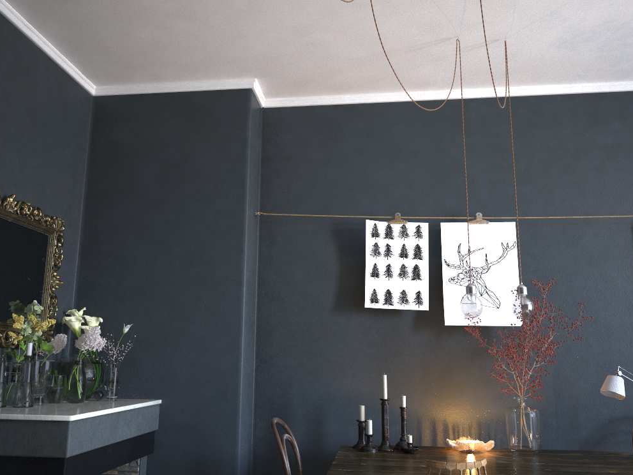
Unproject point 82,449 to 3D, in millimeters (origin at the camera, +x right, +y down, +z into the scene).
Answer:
(-1033, 937, 2481)

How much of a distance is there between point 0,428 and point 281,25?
94.5 inches

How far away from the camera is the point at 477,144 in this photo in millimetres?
3763

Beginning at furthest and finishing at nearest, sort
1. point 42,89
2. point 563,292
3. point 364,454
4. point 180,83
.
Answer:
1. point 180,83
2. point 563,292
3. point 42,89
4. point 364,454

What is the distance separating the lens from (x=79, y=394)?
2.99 m

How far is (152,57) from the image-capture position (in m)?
3.44

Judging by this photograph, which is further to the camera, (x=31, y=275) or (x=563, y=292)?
(x=563, y=292)

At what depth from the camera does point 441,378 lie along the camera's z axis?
11.4ft

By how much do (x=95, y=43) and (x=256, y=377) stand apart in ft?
7.33

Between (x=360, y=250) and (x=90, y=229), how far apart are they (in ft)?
5.74

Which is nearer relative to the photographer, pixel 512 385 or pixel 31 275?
pixel 31 275

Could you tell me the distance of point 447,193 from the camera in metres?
3.72

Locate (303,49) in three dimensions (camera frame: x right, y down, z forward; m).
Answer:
(-0.08, -1.11, 3.34)

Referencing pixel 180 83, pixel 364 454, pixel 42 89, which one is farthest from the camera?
pixel 180 83

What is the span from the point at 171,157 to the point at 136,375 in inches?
54.6

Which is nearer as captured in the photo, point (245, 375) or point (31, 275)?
point (31, 275)

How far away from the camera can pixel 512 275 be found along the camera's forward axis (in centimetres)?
346

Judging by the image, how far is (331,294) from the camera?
144 inches

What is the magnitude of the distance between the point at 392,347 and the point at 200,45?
7.09 ft

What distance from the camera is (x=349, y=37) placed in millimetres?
3214

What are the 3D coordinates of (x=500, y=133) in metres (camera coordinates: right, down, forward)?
(1.22, -0.69, 3.76)

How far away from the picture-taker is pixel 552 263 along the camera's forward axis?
3.54m

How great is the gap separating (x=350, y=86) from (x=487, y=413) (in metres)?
2.25
